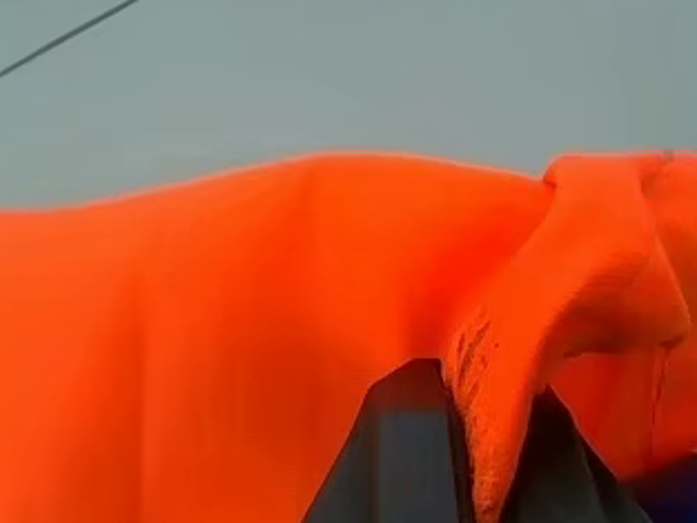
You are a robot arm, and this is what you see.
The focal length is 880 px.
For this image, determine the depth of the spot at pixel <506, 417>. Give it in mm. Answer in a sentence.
The spot at pixel <506, 417> lies at roughly 72 mm from the camera.
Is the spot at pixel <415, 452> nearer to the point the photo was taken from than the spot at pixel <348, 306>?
Yes.
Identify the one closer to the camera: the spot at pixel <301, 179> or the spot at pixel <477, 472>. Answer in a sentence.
Of the spot at pixel <301, 179> and the spot at pixel <477, 472>, the one in front from the camera's view is the spot at pixel <477, 472>.
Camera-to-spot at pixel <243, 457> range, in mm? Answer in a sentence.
The picture puts the spot at pixel <243, 457> at a depth of 107 mm.
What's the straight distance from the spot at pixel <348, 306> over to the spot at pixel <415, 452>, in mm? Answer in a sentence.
The segment joining the spot at pixel <348, 306> and the spot at pixel <415, 452> has a length of 39 mm.
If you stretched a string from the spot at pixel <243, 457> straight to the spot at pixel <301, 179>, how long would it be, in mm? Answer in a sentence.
Measured point to point, the spot at pixel <243, 457> and the spot at pixel <301, 179> are 38 mm apart.
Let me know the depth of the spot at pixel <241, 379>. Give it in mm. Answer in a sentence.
From the viewpoint of this photo, the spot at pixel <241, 379> is 110 mm away.
